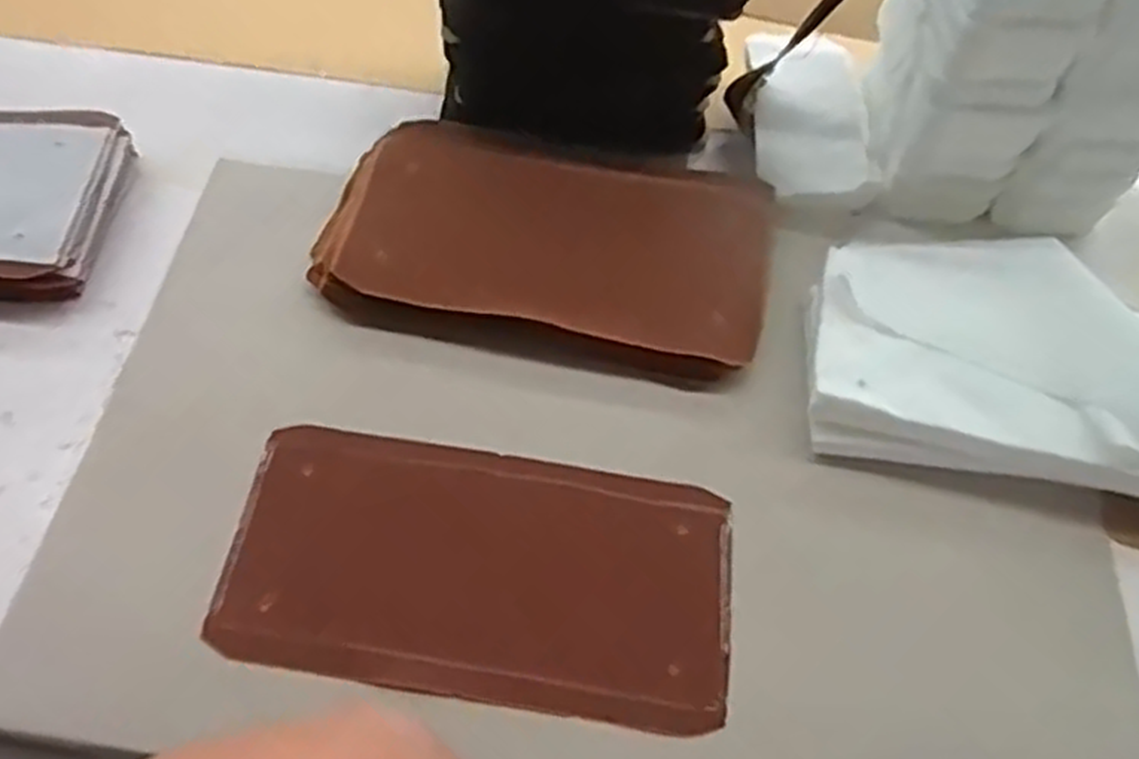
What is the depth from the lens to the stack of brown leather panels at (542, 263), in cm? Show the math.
Edge pixels: (337, 201), (767, 283)
Real size across the line of sight: about 27.4 cm
Size in the image = sqrt((767 - 337)^2 + (283 - 201)^2) = 438 px
Focal length: about 920 px
Distance = focal length * real size / size in the image = 920 * 27.4 / 438 = 57.6 cm
